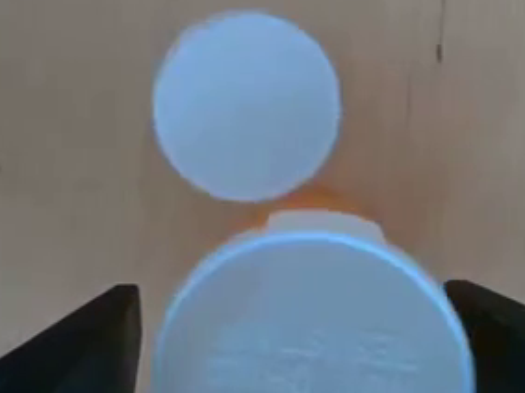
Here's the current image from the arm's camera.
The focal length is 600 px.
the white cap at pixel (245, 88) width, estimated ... 2.7cm
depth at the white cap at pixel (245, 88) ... 8.6cm
